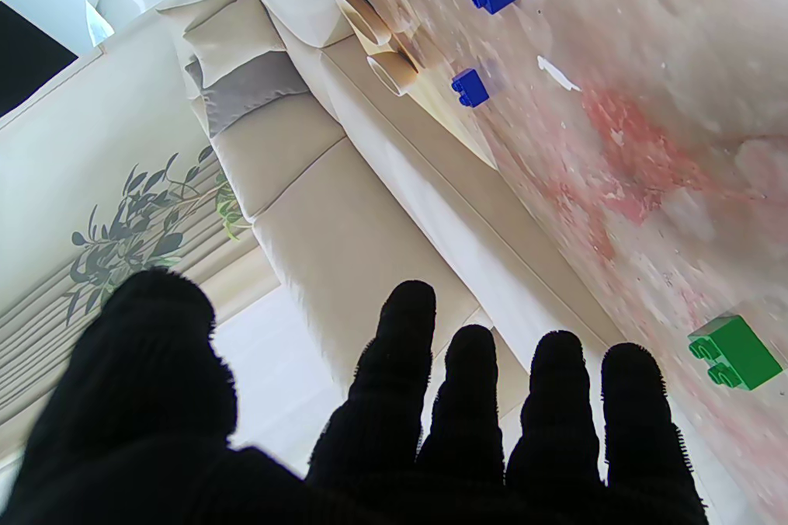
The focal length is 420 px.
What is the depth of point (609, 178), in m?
0.264
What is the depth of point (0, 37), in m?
2.411
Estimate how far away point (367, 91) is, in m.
0.734
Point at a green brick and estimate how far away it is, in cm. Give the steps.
Pixel: (733, 351)
Edge pixels: (707, 374), (757, 336)
Apparent size = sqrt((757 - 707)^2 + (374 - 336)^2) = 63 px
Physical size: about 3.3 cm
Distance = focal length * physical size / apparent size = 420 * 3.3 / 63 = 22.0 cm
